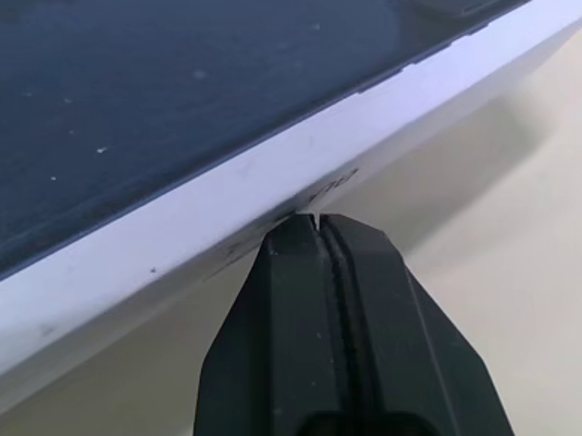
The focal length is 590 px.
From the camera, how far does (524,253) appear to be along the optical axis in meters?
0.169

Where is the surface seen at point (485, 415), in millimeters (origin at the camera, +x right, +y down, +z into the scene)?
(20, 20, 63)

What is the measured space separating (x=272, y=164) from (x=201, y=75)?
0.057ft

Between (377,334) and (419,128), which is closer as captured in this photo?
(377,334)

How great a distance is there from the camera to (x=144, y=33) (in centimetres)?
8.7

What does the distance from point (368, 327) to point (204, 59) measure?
0.156 ft

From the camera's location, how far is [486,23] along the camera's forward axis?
0.111m

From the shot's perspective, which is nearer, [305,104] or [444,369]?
[444,369]

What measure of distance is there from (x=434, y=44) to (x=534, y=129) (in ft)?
0.330

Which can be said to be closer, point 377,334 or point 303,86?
point 377,334

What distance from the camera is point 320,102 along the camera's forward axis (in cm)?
9.1

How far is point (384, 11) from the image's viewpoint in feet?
0.342

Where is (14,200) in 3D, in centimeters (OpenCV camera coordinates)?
(-3.5, -0.2, 7.2)

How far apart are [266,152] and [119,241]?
0.025 m

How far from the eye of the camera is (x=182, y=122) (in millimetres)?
83

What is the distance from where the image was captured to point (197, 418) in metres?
0.063

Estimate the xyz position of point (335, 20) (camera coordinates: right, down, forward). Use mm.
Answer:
(7, -34, 100)

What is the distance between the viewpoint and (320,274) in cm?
7.7

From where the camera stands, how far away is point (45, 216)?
72 mm
